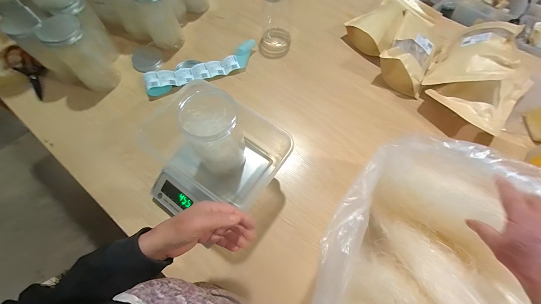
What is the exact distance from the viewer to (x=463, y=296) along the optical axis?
0.31m

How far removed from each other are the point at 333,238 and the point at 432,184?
0.701ft

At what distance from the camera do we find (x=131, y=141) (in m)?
0.64

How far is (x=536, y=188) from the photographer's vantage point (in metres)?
0.32

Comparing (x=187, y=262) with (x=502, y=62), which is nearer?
(x=187, y=262)

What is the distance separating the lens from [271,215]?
0.58 meters

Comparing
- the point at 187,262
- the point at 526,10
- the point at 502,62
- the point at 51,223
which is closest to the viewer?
the point at 187,262

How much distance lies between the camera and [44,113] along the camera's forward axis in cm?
69.6

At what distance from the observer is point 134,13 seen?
1.955ft

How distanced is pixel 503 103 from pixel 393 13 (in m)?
0.40

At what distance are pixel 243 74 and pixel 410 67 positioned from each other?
1.572ft

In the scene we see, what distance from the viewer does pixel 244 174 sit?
1.727ft

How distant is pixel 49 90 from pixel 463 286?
3.180 feet

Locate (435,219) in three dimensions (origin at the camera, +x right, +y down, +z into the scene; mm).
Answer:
(284, 117, 400)

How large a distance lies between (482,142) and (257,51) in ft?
2.32

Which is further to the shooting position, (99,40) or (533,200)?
(99,40)

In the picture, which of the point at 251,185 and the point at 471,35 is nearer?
the point at 251,185

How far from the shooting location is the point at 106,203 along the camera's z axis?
75.0 cm

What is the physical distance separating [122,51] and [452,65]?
977mm

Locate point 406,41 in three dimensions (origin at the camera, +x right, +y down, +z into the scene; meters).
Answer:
(0.388, -0.316, 0.667)

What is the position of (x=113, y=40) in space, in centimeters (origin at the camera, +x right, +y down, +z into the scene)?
(-46.0, -33.0, 68.5)

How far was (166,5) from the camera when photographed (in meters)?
0.64

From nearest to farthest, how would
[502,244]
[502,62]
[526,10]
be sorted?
[502,244] → [502,62] → [526,10]
